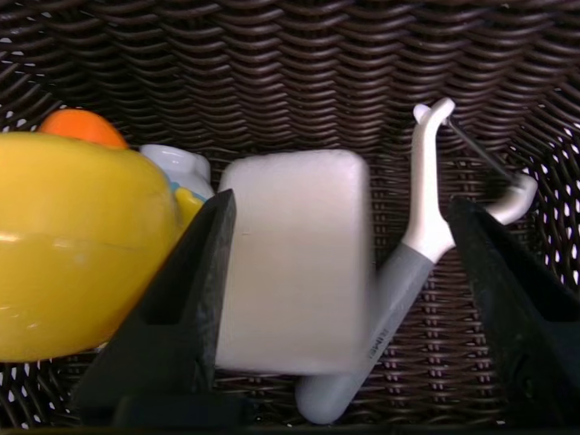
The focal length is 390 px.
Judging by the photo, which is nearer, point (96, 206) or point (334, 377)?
point (96, 206)

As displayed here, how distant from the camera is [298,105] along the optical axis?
0.17 metres

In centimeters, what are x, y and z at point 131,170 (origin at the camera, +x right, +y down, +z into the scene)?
(-3.7, -1.1, 9.3)

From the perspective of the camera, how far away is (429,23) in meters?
0.12

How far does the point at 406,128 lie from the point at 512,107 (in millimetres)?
45

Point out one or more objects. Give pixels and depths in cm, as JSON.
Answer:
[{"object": "yellow duck toy", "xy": [40, 241], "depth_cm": 7.5}, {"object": "white peeler", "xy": [408, 272], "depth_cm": 16.5}, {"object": "white bar", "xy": [293, 260], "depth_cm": 16.2}]

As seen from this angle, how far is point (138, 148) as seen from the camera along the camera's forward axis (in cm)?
20.2

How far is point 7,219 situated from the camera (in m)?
0.07

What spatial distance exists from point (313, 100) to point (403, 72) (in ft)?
0.13

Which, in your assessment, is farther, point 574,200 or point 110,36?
point 574,200

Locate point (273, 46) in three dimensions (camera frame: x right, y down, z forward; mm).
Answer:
(-5, -60, 137)

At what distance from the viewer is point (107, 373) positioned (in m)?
0.07

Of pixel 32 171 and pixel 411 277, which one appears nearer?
pixel 32 171

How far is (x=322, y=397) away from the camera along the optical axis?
162 mm

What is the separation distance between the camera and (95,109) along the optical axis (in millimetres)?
178

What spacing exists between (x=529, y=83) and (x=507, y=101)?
12 mm

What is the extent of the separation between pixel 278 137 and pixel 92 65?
8.2 centimetres

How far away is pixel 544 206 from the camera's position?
18.7cm
